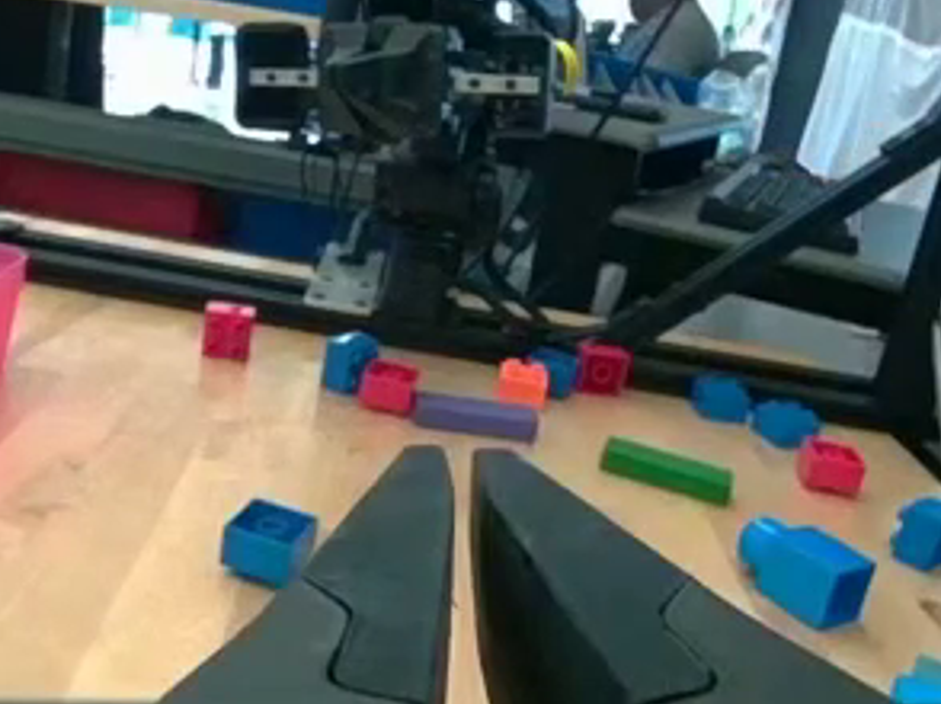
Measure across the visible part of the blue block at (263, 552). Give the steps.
Real span ≈ 3.4 cm
Endpoints: (254, 580), (279, 508)
Span in the image = √((279 - 254)² + (580 - 508)²) = 76 px
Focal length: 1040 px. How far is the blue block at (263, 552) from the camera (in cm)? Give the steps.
Depth = focal length × real span / span in the image = 1040 × 3.4 / 76 = 46.5 cm
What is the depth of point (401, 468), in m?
0.098
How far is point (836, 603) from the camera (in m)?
0.473
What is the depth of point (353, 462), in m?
0.563
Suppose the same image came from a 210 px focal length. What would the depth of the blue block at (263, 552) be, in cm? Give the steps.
Depth = focal length × real span / span in the image = 210 × 3.4 / 76 = 9.4 cm
